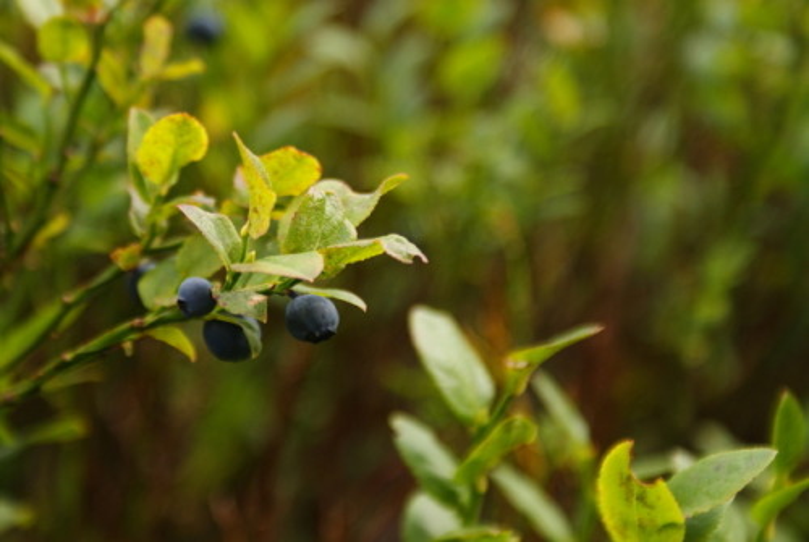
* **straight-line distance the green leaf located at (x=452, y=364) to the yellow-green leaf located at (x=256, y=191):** 6 centimeters
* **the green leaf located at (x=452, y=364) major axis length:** 2 centimeters
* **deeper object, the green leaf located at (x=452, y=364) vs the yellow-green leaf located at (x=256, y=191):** The green leaf
